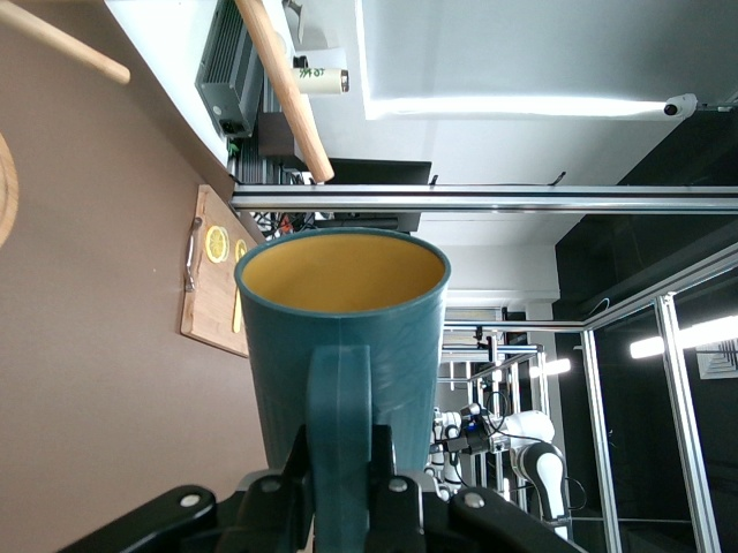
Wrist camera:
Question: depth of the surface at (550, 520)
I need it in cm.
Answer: 103.1 centimeters or so.

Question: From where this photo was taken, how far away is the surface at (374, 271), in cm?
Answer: Maybe 20.5 centimeters.

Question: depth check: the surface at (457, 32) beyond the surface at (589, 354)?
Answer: Yes.

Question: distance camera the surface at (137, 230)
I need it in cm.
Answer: It's 53.2 centimeters away.

